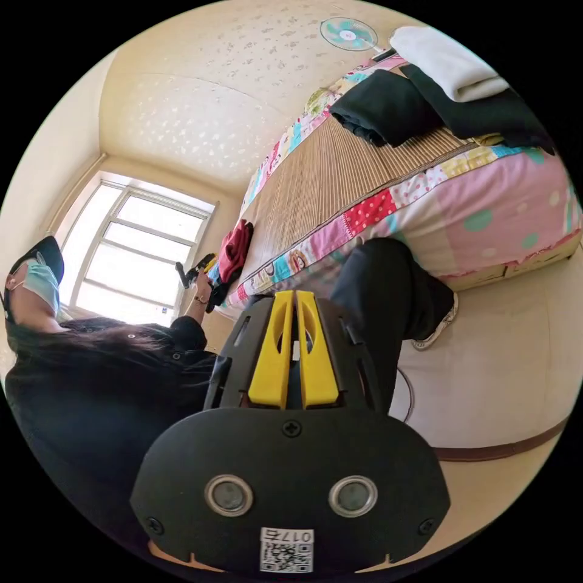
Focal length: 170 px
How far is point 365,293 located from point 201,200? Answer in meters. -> About 2.631 m.
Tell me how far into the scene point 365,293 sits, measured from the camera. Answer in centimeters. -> About 26.8 cm.
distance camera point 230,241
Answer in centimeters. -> About 99.7 cm.
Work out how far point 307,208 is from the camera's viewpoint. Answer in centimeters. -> About 53.1 cm.
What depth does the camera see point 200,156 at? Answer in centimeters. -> About 161.6 cm.
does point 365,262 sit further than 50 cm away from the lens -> Nope.
